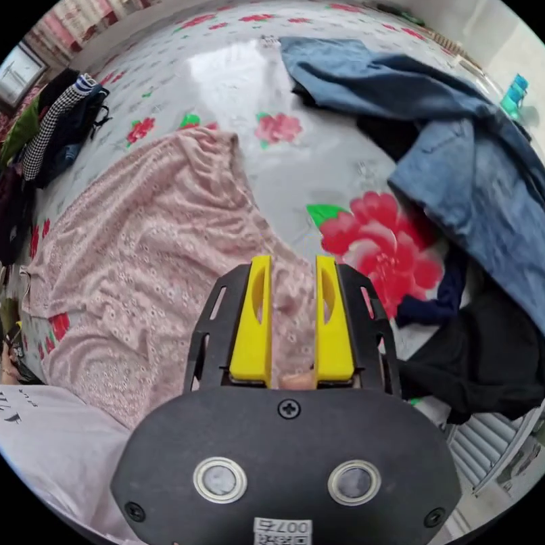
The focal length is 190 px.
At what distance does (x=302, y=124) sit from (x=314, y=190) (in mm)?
155

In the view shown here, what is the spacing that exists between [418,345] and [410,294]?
9.8cm

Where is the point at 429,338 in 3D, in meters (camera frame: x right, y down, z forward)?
(0.283, 0.126, 0.263)

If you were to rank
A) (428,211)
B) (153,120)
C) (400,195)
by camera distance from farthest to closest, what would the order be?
(153,120) → (400,195) → (428,211)

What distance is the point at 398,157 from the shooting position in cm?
27.3

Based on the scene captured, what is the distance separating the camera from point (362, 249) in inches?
11.19

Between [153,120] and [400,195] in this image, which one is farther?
[153,120]

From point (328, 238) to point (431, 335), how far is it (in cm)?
26.7

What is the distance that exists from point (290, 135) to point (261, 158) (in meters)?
0.077

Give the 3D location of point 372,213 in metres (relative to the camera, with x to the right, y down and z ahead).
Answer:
(0.171, -0.100, 0.285)

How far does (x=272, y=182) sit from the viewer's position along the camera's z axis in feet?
0.994

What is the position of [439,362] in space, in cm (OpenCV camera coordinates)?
(29.8, 16.8, 23.7)

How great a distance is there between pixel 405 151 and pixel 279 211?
28.1 centimetres

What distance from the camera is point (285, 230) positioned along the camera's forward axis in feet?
0.974

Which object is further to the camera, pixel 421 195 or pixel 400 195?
pixel 400 195

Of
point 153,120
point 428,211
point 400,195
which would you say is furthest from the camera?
point 153,120

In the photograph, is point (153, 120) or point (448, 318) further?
point (153, 120)

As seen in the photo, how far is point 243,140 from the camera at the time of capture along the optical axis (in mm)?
313

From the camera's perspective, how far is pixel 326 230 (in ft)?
0.956

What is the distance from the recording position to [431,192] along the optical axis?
0.216 meters

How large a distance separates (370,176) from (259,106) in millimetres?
283

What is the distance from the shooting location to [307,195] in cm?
29.7

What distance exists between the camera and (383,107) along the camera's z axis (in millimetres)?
244
